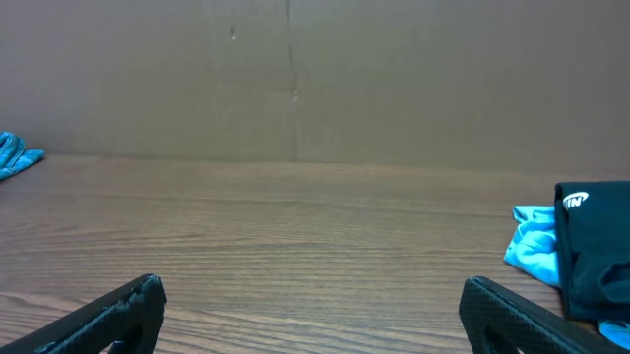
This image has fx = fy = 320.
Compute the lateral displacement of the white logo from the center of the fingertips.
a. right by 11.4 inches
b. left by 11.4 inches
a. right by 11.4 inches
How far should the end effector advance along its axis to be level with the white logo?
a. 9.4 inches
b. 6.3 inches
a. 9.4 inches
